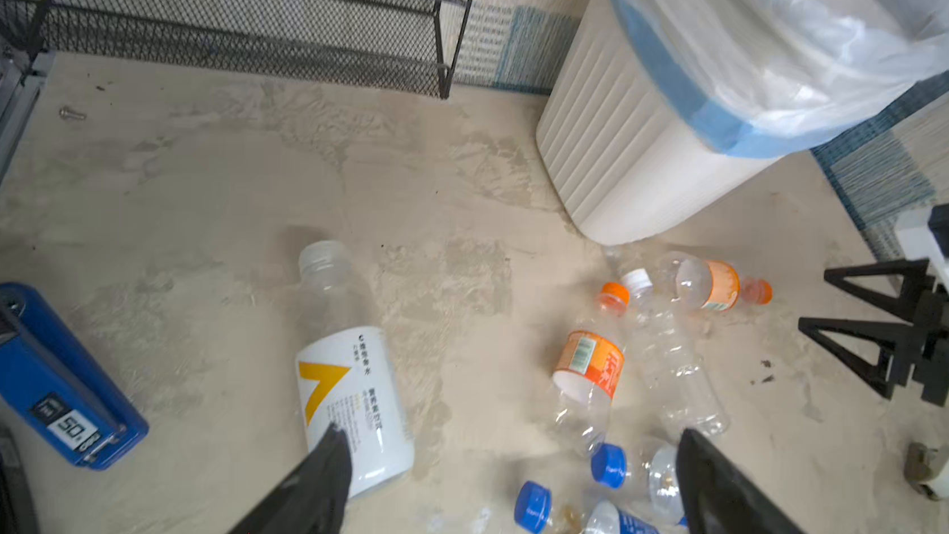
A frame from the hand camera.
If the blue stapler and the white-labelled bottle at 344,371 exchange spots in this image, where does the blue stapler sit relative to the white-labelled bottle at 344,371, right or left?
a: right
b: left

a

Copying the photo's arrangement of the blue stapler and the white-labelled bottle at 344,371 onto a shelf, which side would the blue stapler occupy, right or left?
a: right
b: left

b

